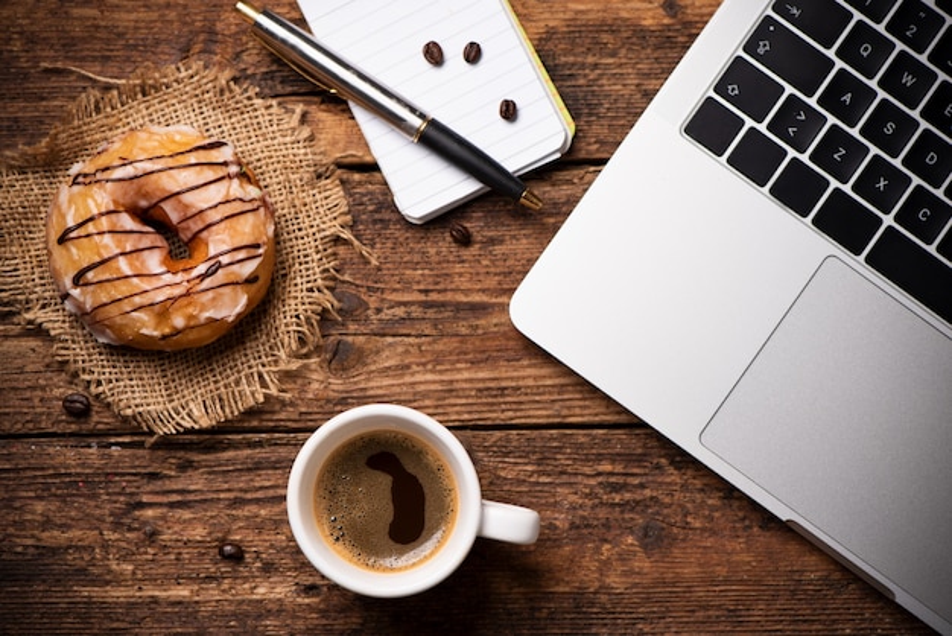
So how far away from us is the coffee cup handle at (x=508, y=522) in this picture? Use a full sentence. The range from the camera to the coffee cup handle at (x=508, y=522) is 48.2 cm.
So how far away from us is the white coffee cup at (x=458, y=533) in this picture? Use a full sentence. The range from the camera to the white coffee cup at (x=458, y=533) is 49.0 cm.
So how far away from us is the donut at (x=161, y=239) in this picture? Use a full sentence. The range from the camera to the donut at (x=161, y=239) is 50.7 cm.
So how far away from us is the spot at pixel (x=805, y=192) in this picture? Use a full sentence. The range from the camera to the spot at pixel (x=805, y=192) is 48.3 cm.
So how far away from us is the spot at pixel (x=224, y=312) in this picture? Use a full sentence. The range from the camera to the spot at pixel (x=224, y=312) is 49.8 cm.
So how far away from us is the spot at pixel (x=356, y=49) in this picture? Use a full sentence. The range from the camera to the spot at pixel (x=356, y=49) is 52.2 cm.
